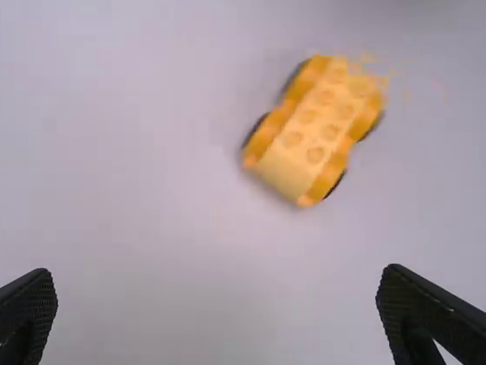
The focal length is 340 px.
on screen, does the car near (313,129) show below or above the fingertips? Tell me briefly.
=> In the shot, the car near (313,129) is above the fingertips.
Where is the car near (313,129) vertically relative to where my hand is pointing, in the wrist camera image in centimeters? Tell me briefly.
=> Around 0.6 cm up, I think.
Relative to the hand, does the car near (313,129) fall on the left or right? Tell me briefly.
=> Right for the car near (313,129).
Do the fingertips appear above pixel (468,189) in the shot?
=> No.
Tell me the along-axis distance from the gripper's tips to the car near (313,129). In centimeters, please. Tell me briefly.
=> 10.7 cm from the fingertips.
